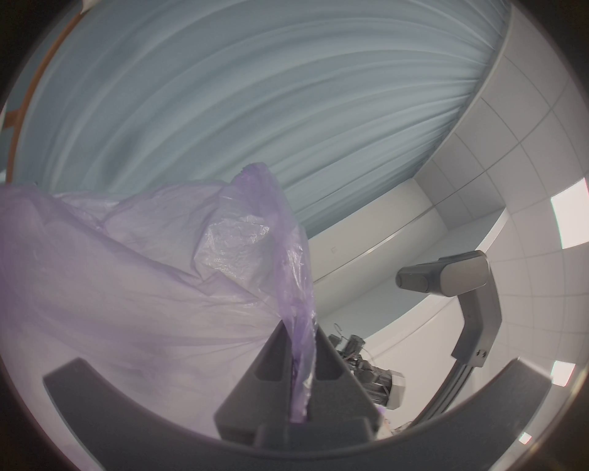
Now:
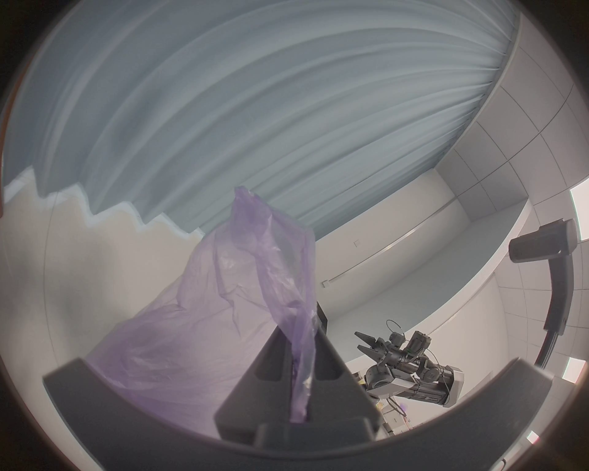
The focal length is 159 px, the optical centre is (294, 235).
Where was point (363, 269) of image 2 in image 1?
[341, 275]
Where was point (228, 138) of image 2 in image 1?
[197, 167]
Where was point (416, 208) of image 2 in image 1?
[394, 216]
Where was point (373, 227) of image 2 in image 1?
[351, 234]
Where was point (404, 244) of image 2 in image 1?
[381, 250]
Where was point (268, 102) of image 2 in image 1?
[229, 135]
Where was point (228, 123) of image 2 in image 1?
[197, 154]
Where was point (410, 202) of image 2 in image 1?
[388, 210]
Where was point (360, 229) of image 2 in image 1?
[338, 236]
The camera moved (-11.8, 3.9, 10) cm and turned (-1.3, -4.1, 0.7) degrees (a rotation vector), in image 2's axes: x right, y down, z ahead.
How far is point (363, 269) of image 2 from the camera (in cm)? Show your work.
Same point in image 1: (341, 275)
Lens distortion: small
Without the rotation = (341, 275) rotated by (1.3, 4.1, -0.7) degrees = (354, 271)
Shift in x = 354 − 363 = -9 px, too small to triangulate
Estimated depth ≈ 205.7 cm
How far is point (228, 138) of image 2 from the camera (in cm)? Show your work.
Same point in image 1: (197, 167)
Lens distortion: too large to triangulate
Estimated depth ≈ 41.6 cm
